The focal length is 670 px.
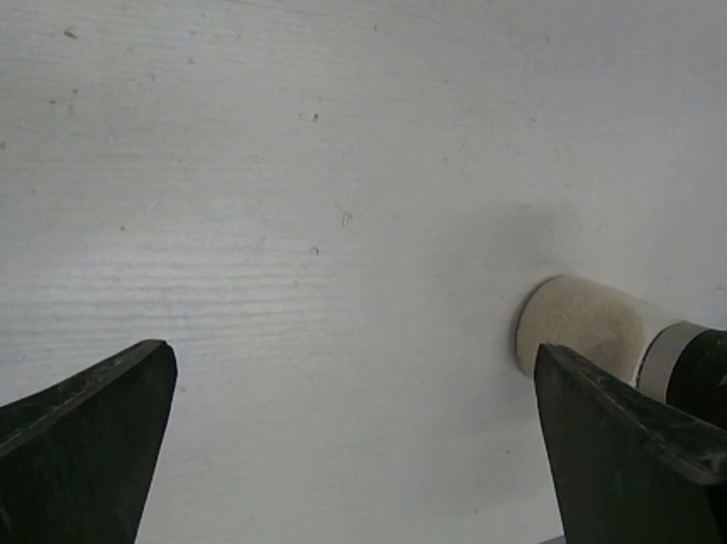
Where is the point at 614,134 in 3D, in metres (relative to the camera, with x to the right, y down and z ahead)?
(0.139, -0.076, 0.365)

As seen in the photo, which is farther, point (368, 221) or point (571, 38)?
point (571, 38)

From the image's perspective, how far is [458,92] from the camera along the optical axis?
0.307 metres

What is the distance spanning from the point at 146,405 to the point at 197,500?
0.550ft

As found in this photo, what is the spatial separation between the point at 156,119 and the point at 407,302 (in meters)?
0.140

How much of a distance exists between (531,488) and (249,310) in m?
0.219

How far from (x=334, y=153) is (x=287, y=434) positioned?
0.414 feet

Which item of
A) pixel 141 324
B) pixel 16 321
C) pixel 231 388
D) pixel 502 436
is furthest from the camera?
pixel 502 436

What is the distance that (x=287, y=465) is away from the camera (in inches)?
11.89

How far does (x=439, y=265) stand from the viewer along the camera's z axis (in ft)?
1.058

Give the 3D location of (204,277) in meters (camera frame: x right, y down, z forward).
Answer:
(-0.063, 0.002, 0.264)

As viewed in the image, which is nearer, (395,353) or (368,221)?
(368,221)

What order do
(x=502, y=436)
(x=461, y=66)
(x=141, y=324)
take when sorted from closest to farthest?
(x=141, y=324) < (x=461, y=66) < (x=502, y=436)

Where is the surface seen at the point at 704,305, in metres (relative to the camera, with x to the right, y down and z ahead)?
(0.231, 0.023, 0.445)

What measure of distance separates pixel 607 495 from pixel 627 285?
32.0 cm

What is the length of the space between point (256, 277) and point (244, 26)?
0.320ft

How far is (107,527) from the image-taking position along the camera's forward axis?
11.4 cm

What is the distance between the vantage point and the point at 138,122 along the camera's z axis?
0.787 feet

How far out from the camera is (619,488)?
9.9cm

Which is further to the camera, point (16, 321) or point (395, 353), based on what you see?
point (395, 353)

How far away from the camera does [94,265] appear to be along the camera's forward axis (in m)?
0.242

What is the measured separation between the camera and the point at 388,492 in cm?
33.6

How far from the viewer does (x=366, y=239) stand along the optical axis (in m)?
0.298
